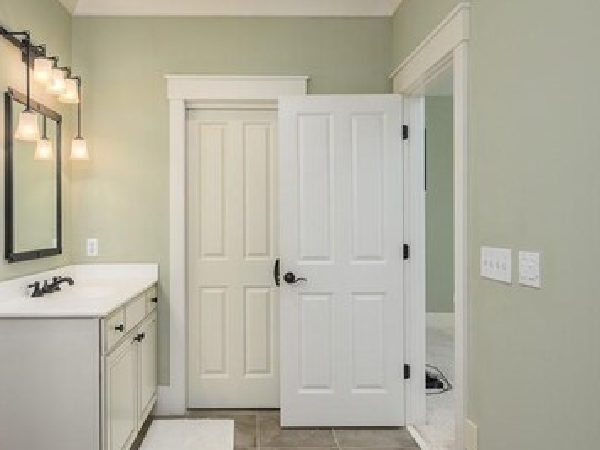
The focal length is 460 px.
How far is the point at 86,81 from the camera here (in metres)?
2.95

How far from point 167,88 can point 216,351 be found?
5.95 feet

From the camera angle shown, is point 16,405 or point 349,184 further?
point 349,184

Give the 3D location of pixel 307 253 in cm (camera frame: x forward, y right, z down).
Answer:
(290, 3, 18)

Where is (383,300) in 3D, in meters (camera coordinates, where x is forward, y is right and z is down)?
(2.94, 0.50, 0.47)

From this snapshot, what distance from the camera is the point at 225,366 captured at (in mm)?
3163

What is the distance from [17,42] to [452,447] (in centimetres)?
316

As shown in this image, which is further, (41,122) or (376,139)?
(376,139)

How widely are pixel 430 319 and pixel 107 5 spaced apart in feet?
15.1

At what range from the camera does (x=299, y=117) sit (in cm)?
289

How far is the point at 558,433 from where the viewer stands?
1.52 meters

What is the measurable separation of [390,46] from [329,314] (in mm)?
1808

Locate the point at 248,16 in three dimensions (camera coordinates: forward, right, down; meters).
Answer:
(3.05, -0.35, -1.39)

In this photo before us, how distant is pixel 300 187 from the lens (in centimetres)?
289

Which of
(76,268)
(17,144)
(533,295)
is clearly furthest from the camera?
(76,268)

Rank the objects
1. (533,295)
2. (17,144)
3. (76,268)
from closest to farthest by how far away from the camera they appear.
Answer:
(533,295) < (17,144) < (76,268)

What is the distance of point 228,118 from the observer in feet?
10.3

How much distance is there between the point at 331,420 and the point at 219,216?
1.48m

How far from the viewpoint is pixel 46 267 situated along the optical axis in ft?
8.28

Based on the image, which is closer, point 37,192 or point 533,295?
point 533,295

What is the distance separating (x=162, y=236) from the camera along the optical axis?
119 inches

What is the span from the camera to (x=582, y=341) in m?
1.41

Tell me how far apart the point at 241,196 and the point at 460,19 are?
1.70 m
